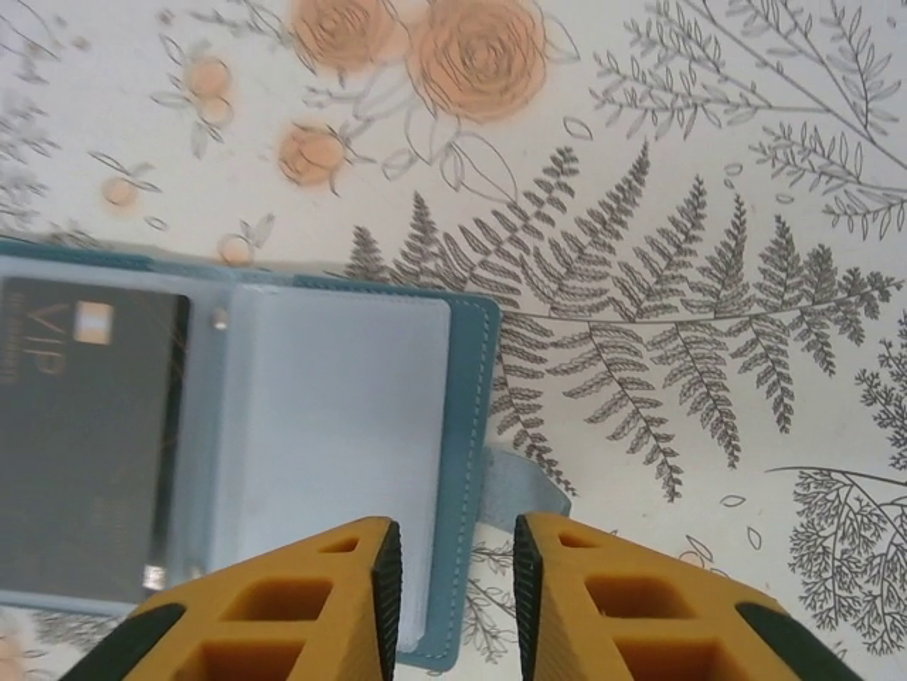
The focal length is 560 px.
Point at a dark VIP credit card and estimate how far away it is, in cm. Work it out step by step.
Pixel: (85, 439)
Edges: (68, 595), (96, 287)
Apparent size = √((96 − 68)² + (595 − 287)²) = 309 px
Physical size ≈ 8.7 cm
Depth = focal length × physical size / apparent size = 560 × 8.7 / 309 = 15.8 cm
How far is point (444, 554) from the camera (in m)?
0.153
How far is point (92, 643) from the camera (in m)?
0.163
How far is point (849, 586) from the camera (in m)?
0.159
